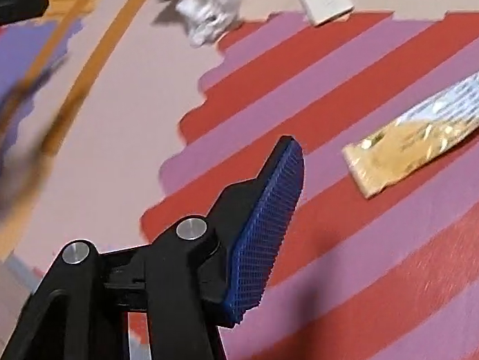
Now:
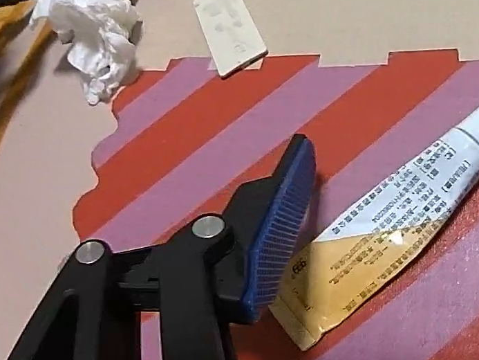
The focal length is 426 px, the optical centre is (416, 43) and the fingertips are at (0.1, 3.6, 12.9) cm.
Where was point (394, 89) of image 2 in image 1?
[447, 37]
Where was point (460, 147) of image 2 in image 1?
out of view
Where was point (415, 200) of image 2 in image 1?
[467, 103]
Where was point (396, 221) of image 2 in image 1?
[452, 114]
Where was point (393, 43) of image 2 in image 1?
[449, 6]
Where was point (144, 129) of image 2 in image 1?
[248, 62]
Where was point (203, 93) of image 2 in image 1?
[299, 37]
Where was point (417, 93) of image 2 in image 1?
[465, 39]
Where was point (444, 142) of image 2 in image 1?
out of view
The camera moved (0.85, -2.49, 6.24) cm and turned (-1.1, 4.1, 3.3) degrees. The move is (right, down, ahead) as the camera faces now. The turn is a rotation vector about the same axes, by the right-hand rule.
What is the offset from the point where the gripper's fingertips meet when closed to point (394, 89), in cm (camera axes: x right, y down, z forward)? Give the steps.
Match in image 1: (447, 37)
Lens distortion: small
Without the rotation = (447, 37) rotated by (1.1, -4.1, -3.3) degrees = (416, 28)
Parallax in y = 28 - 89 = -61 px
Pixels from centre = 28 - 43 = -15 px
Depth = (focal length * move down - pixels from centre * move ahead) / parallax = (426 * (-2.49) - (-15) * 6.24) / (-61) = (-1060.74 - (-93.6)) / (-61) = -967.14 / (-61) = 15.9 cm
Right of the camera = (x - centre x) * depth / focal length = (394 - 416) * 15.9 / 426 = -0.8 cm
Down from the camera = (y - centre y) * depth / focal length = (89 - 43) * 15.9 / 426 = 1.7 cm
Offset = (right, down, depth) - fingertips = (-0.8, 1.7, 15.9) - (0.1, 3.6, 12.9) = (-0.9, -1.9, 3.0) cm
If I closed now, would that point be between the fingertips? no
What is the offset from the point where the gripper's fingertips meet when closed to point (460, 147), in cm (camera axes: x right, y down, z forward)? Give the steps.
Match in image 1: out of view, so can't triangulate
Depth: about 11.9 cm
Right of the camera = (x - centre x) * depth / focal length = (460 - 416) * 11.9 / 426 = 1.2 cm
Down from the camera = (y - centre y) * depth / focal length = (147 - 43) * 11.9 / 426 = 2.9 cm
Offset = (right, down, depth) - fingertips = (1.2, 2.9, 11.9) - (0.1, 3.6, 12.9) = (1.1, -0.7, -1.0) cm
If I closed now, would that point be between the fingertips? yes
